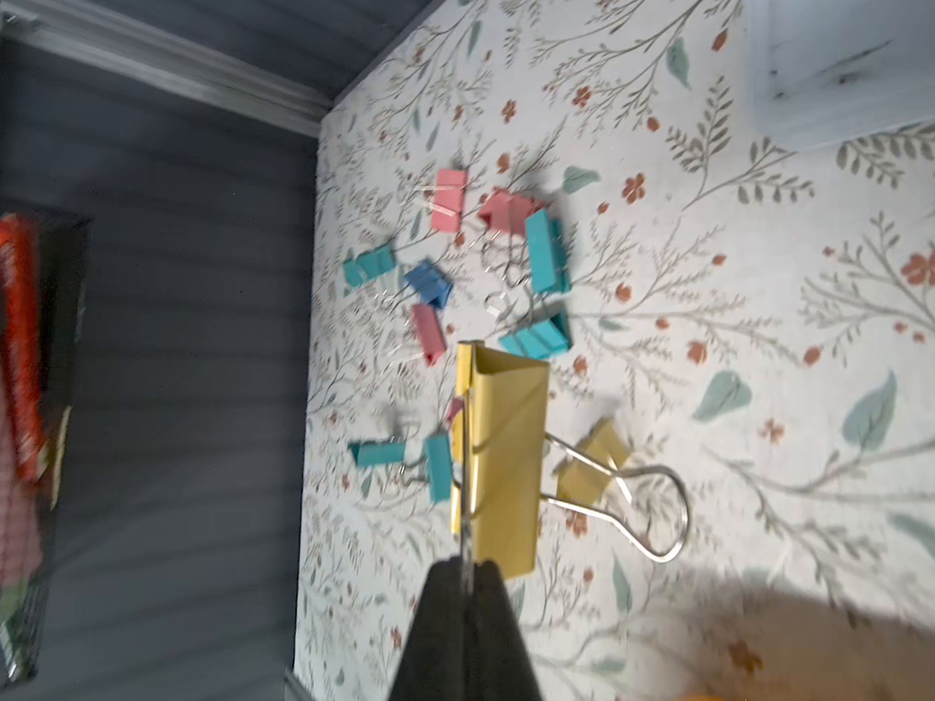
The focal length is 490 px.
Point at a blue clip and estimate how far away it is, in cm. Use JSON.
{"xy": [541, 229], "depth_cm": 33.2}
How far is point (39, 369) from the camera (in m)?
0.412
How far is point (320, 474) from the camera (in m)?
0.620
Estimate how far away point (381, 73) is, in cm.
58.9
